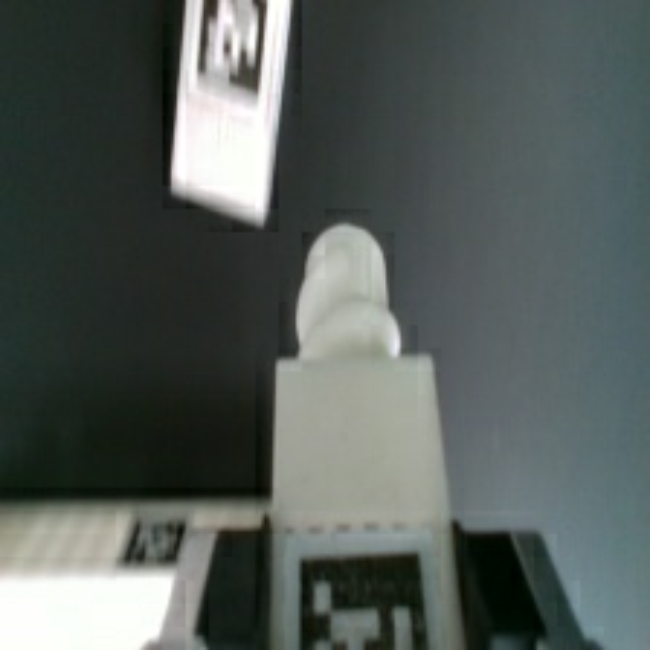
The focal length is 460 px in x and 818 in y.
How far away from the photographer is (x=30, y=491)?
0.621 ft

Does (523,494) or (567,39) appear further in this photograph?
(523,494)

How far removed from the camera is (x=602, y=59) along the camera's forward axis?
184 mm

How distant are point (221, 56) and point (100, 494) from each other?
117 mm

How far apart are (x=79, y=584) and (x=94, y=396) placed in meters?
0.042

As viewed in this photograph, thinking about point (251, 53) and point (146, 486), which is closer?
point (251, 53)

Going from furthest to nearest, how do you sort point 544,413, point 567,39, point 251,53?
point 544,413 → point 567,39 → point 251,53

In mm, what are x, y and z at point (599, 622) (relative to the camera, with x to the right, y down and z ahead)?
(128, 81, 219)

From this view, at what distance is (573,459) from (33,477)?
0.760 feet

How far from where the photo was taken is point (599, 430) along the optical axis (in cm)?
20.6

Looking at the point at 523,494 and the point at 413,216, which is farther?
the point at 523,494

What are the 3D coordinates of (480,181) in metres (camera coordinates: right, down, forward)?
(0.061, -0.032, 0.186)

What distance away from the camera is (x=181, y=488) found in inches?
7.66

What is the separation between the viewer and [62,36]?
16.8 centimetres

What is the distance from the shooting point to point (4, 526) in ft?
0.591

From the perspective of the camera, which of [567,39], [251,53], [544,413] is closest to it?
[251,53]

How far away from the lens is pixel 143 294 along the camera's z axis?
18.2 cm

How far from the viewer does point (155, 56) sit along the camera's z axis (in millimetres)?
171

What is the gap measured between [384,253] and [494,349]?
5.4 centimetres

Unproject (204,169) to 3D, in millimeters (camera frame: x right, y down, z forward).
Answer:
(-40, -27, 148)

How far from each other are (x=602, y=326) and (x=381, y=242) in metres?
0.099

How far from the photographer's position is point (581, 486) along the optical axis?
20.9 cm

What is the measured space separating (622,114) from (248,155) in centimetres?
15.2
